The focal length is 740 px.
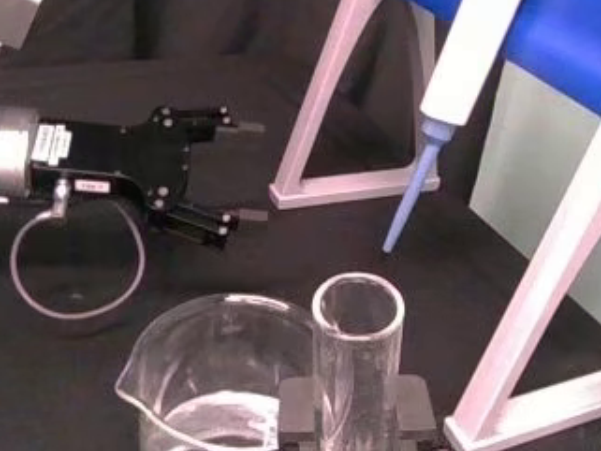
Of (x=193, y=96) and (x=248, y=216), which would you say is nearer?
(x=248, y=216)

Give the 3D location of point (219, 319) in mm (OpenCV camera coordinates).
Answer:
(-39, 44, 358)

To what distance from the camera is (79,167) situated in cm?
45.3

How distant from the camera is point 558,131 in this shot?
956 mm

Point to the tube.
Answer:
(358, 397)

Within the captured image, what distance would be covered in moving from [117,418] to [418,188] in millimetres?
232

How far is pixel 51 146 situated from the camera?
456mm

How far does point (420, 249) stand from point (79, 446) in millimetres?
320

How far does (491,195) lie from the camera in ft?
3.633

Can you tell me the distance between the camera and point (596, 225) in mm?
369

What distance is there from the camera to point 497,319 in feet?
1.846

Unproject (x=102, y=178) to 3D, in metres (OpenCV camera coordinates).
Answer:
(-0.124, -0.030, 0.459)

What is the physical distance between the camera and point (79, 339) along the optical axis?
1.617 feet

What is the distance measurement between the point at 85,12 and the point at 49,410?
54.1 cm

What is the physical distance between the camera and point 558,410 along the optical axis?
47.2 centimetres

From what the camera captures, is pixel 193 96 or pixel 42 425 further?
pixel 193 96

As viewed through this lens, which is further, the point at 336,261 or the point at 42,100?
the point at 42,100

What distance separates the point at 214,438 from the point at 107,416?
0.089 metres
